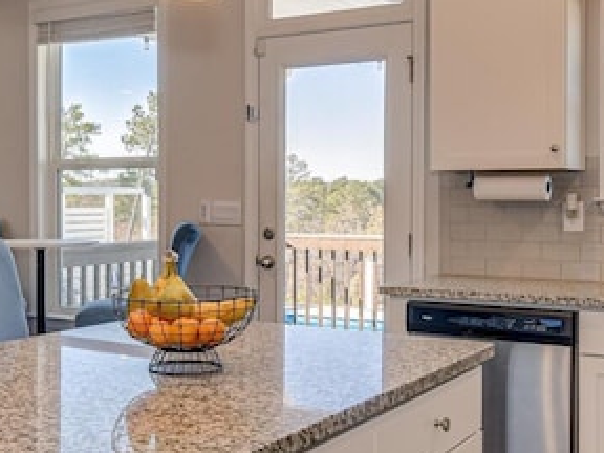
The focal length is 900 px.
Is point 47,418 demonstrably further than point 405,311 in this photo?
No

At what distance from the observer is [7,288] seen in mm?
2718

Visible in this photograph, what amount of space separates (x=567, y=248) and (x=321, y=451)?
2.55 meters

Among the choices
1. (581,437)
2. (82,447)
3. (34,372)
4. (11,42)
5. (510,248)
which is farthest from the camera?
(11,42)

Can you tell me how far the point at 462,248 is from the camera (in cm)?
396

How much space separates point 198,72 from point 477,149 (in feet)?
5.52

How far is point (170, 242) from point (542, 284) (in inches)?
76.6

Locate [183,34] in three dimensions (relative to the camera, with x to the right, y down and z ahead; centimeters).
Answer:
(-62, -101, 467)

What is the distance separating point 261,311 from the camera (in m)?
4.45

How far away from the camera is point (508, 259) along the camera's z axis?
386 centimetres

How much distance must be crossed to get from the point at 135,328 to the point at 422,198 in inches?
98.3

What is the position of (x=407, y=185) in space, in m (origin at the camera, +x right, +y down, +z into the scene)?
(0.47, -0.19, 4.08)

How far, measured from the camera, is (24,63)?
5.26 meters

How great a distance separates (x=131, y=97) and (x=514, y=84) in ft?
7.49

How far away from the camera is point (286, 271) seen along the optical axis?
4.40 meters

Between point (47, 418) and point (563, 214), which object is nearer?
point (47, 418)

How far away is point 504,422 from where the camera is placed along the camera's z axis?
329 cm

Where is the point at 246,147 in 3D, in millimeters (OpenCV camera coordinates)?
(-280, -395, 4480)

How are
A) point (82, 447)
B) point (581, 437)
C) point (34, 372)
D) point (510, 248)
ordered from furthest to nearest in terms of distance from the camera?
point (510, 248) → point (581, 437) → point (34, 372) → point (82, 447)

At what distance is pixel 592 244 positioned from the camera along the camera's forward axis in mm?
3693

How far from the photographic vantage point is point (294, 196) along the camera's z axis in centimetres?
438

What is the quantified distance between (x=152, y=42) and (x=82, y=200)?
1020mm

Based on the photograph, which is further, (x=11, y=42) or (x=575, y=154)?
(x=11, y=42)
